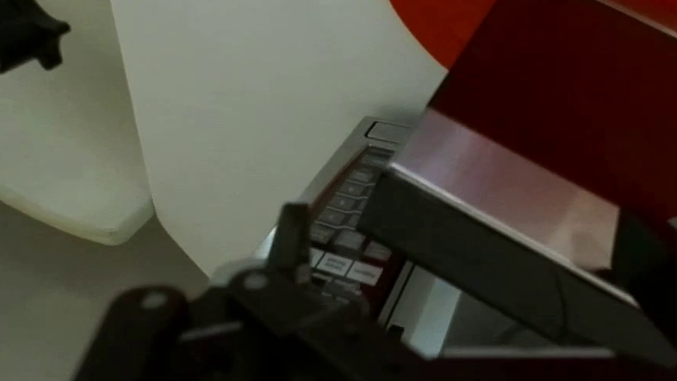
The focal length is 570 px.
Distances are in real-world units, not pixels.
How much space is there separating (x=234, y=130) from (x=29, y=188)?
33.8 cm

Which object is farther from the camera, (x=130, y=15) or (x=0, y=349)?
(x=0, y=349)

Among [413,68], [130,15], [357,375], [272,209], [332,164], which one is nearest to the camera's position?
[357,375]

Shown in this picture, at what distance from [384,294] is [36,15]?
252 millimetres

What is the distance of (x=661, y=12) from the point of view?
0.356 meters

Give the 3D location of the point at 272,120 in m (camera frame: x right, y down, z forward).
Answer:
(-0.067, -0.072, 0.584)

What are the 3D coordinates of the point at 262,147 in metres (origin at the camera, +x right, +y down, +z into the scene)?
(-0.081, -0.046, 0.611)

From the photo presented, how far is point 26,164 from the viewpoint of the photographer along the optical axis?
789 mm

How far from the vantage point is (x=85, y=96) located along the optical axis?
0.860m

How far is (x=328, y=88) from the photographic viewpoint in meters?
0.530

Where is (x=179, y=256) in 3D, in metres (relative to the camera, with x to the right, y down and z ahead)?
(-0.252, 0.104, 0.921)

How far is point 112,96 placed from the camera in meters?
0.865

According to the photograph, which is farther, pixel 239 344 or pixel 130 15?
pixel 130 15

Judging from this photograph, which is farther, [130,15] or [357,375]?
[130,15]

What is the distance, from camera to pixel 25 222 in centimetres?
107.0

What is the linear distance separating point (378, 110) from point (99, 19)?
0.632 m

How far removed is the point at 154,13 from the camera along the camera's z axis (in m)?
0.570

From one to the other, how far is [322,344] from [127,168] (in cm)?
76.4

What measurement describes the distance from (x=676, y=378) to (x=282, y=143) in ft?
1.744

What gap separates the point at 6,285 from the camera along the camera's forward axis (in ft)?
3.206

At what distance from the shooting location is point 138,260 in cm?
102.4

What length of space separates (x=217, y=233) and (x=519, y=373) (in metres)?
0.667

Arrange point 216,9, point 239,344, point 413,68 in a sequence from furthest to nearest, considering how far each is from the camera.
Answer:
point 216,9, point 413,68, point 239,344
